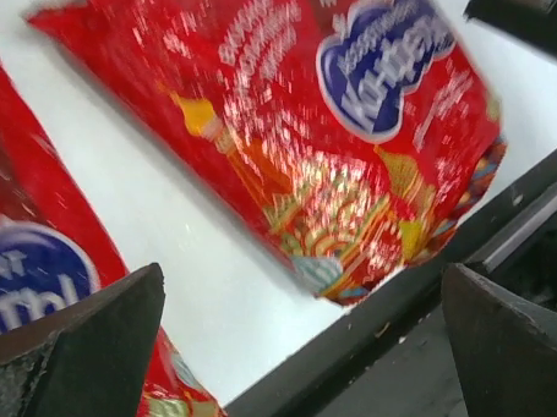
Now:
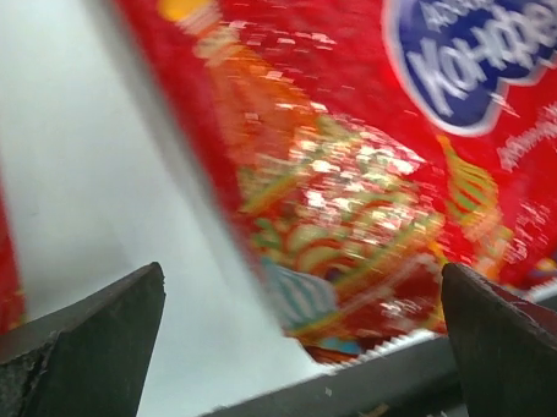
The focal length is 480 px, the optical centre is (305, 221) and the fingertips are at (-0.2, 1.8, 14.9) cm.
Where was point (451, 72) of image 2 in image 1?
[367, 100]
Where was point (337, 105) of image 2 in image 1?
[308, 150]
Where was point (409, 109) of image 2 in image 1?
[350, 136]
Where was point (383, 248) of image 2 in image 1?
[360, 227]
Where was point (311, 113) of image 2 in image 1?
[294, 160]
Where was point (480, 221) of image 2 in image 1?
[412, 188]
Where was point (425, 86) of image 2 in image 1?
[353, 117]
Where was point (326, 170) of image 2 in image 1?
[314, 192]
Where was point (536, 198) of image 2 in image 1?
[444, 159]
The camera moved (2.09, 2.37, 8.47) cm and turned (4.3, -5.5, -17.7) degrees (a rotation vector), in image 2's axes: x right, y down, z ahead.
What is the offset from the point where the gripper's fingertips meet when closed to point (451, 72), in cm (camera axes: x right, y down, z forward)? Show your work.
In image 1: (367, 100)
Lens distortion: small
Corrected for the turn = (367, 100) rotated by (-4.3, 5.5, 17.7) degrees = (441, 167)
Disparity in y = 167 - 72 = 95 px
Pixels from centre = 167 - 221 = -54 px
Depth = (focal length × move down - pixels from centre × move ahead) / disparity = (480 × 2.37 - (-54) × 8.47) / 95 = (1137.6 - (-457.38)) / 95 = 1594.98 / 95 = 16.8 cm
Right of the camera = (x - centre x) × depth / focal length = (451 - 305) × 16.8 / 480 = 5.1 cm
Down from the camera = (y - centre y) × depth / focal length = (72 - 221) × 16.8 / 480 = -5.2 cm
Offset = (right, down, depth) - fingertips = (5.1, -5.2, 16.8) - (-0.2, 1.8, 14.9) = (5.3, -7.0, 1.9) cm
Is that point where the fingertips would close? no
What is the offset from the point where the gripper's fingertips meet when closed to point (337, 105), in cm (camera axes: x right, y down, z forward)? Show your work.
In image 1: (308, 150)
Lens distortion: small
Corrected for the turn = (308, 150) rotated by (-4.3, 5.5, 17.7) degrees = (369, 197)
Disparity in y = 197 - 105 = 92 px
Pixels from centre = 197 - 221 = -24 px
Depth = (focal length × move down - pixels from centre × move ahead) / disparity = (480 × 2.37 - (-24) × 8.47) / 92 = (1137.6 - (-203.28)) / 92 = 1340.88 / 92 = 14.6 cm
Right of the camera = (x - centre x) × depth / focal length = (337 - 305) × 14.6 / 480 = 1.0 cm
Down from the camera = (y - centre y) × depth / focal length = (105 - 221) × 14.6 / 480 = -3.5 cm
Offset = (right, down, depth) - fingertips = (1.0, -3.5, 14.6) - (-0.2, 1.8, 14.9) = (1.2, -5.3, -0.3) cm
Is that point where the fingertips would close? no
